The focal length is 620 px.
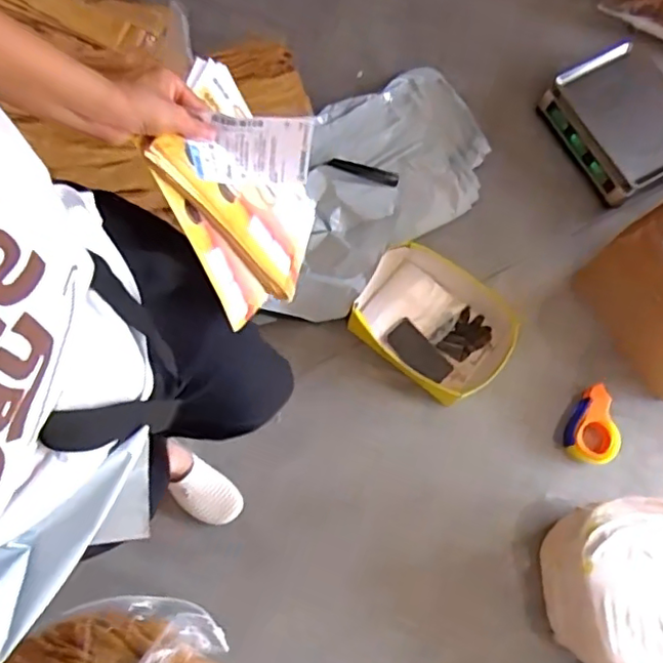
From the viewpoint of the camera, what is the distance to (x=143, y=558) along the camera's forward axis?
4.015 ft

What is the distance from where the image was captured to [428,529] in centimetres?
129.6

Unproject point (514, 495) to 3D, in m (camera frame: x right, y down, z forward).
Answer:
(0.384, 0.343, 1.296)

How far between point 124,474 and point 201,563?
81.0 cm

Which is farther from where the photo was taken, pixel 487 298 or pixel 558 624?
pixel 487 298

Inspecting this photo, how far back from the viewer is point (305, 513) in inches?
51.76

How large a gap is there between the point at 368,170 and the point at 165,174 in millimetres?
916

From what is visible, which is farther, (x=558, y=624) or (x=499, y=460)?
(x=499, y=460)

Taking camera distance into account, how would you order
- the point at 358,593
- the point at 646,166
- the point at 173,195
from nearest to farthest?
the point at 173,195 < the point at 358,593 < the point at 646,166

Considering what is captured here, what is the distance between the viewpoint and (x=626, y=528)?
108.4 cm

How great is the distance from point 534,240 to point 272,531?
2.928 feet

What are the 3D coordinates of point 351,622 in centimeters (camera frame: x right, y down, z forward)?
(4.1, 57.5, 123.1)

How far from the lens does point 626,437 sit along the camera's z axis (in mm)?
1339

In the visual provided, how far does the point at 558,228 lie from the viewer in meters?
1.470

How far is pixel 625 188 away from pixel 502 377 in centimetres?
51.4

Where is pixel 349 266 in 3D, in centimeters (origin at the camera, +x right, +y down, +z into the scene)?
(3.9, -13.5, 129.7)

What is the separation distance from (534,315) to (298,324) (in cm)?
53.7

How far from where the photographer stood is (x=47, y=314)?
0.988 ft

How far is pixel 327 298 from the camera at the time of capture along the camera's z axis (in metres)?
1.302

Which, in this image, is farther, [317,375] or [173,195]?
[317,375]

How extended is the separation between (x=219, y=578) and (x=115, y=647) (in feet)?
2.014

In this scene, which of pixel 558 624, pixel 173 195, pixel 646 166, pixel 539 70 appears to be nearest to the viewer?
pixel 173 195

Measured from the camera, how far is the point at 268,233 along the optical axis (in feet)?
2.239
